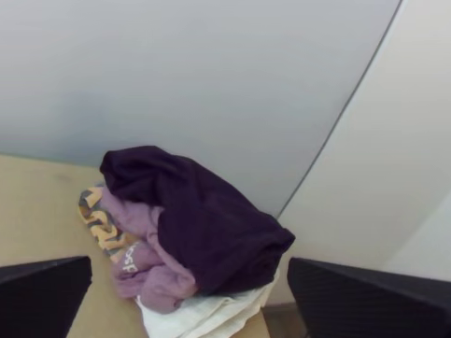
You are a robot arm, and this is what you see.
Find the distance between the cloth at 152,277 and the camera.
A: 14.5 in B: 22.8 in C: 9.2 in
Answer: A
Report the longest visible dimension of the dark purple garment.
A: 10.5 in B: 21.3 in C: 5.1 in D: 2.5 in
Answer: A
